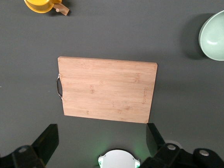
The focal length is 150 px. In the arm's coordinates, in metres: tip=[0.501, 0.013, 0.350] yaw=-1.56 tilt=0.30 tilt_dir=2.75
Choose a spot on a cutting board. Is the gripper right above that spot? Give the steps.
Cutting board: pixel (107, 89)
Spot straight below the gripper: (121, 56)
Gap right in the image ~ -0.048 m
Gap up in the image ~ -0.117 m
Image right, in the arm's axes = (cos(yaw), sin(yaw)) = (cos(-1.56), sin(-1.56)) = (0.011, -1.000)
Image up, in the arm's axes = (-sin(yaw), cos(yaw)) = (1.000, 0.011)
Move = gap right * image right + gap up * image up = -0.048 * (0.011, -1.000) + (-0.117) * (1.000, 0.011) = (-0.118, 0.047) m
New position = tip + move = (0.501, 0.013) + (-0.118, 0.047) = (0.383, 0.060) m
Length of the move = sqrt((-0.118)**2 + 0.047**2) = 0.127 m
Lined up (within 0.02 m)? 0.127 >= 0.02, so no
